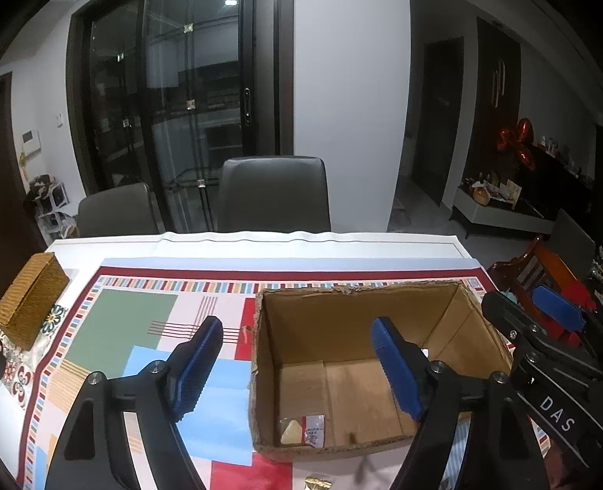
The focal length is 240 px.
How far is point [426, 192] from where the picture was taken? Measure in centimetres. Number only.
282.4

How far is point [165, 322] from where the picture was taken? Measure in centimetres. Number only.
35.2

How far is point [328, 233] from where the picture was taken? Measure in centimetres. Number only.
58.6

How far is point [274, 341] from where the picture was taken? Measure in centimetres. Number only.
26.5

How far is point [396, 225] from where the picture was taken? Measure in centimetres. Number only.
163.4

